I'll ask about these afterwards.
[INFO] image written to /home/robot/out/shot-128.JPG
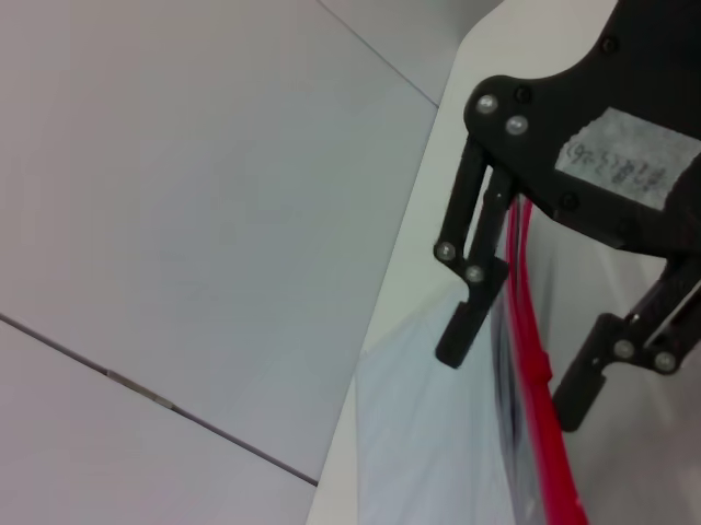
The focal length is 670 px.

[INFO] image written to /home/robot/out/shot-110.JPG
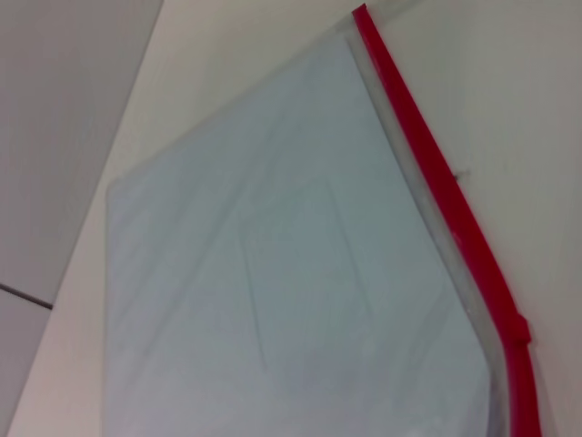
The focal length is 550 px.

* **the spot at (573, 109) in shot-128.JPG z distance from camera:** 156mm.
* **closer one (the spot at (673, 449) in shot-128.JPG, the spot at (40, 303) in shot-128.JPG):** The spot at (673, 449) in shot-128.JPG.
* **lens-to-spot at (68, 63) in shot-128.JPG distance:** 430mm.
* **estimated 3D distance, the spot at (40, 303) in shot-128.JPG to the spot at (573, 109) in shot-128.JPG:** 324mm.
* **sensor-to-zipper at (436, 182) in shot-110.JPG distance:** 255mm.
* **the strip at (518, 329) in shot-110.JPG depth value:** 205mm.
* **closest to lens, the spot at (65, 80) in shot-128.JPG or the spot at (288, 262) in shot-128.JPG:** The spot at (65, 80) in shot-128.JPG.
